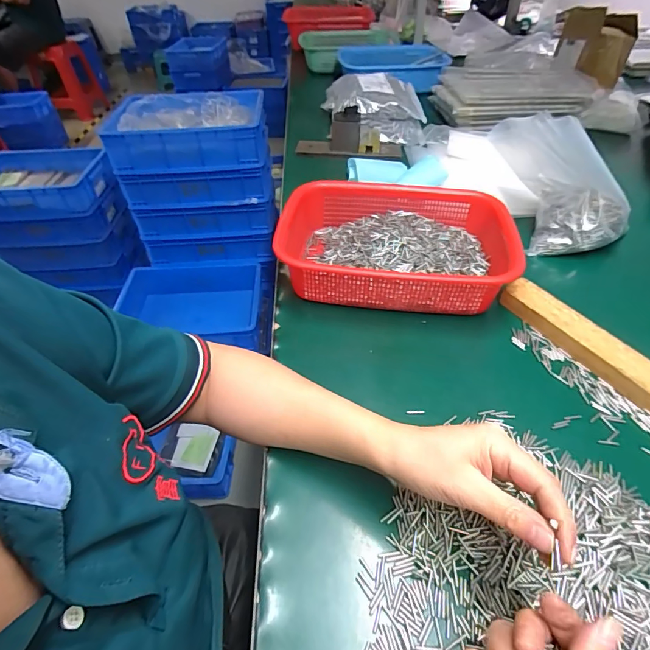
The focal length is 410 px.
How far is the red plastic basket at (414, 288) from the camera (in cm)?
53.6
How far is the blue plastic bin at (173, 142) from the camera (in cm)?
117.1
